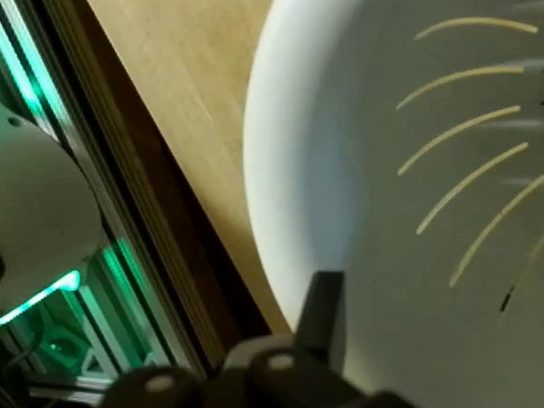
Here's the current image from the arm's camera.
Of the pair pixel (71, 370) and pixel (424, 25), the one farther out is pixel (71, 370).
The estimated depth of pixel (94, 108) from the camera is 0.556 metres.
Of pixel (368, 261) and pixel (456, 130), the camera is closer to pixel (368, 261).
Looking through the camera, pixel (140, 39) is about 0.425 metres away.
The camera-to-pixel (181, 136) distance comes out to 0.450 metres.
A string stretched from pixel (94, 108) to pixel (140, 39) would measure 0.144 metres.
